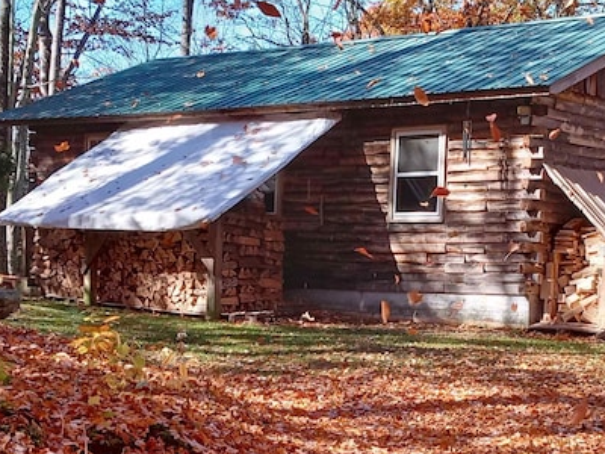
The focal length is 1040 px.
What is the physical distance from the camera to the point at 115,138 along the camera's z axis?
18551 millimetres

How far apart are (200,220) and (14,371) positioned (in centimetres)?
641

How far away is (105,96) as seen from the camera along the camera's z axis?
66.8ft

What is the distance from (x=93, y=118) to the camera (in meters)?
19.0

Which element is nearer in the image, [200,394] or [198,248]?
[200,394]

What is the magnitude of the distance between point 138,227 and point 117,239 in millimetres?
1882

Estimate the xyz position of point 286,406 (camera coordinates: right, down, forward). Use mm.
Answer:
(-133, 1509, 8797)

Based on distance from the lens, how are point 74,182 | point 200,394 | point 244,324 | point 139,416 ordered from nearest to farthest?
point 139,416 → point 200,394 → point 244,324 → point 74,182

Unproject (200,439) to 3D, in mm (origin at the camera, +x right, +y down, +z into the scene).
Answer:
(-691, 1441, 7112)

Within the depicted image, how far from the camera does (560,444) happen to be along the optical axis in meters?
7.70

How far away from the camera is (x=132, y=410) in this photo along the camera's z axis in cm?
715

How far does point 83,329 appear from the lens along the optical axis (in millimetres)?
8337

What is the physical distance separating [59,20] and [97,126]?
9714mm

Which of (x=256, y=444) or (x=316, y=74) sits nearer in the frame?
(x=256, y=444)

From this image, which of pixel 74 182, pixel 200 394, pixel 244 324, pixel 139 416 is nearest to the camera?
pixel 139 416

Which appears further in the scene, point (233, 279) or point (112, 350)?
point (233, 279)

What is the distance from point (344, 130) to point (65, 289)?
526cm

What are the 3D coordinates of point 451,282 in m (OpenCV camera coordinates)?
(2.23, 0.83, 15.53)

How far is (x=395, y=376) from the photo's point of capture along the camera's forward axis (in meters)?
10.2

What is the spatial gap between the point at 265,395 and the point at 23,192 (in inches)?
558

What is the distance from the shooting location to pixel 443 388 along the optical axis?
31.6ft

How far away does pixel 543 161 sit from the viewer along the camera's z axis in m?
14.7

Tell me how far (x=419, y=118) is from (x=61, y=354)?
8.22m
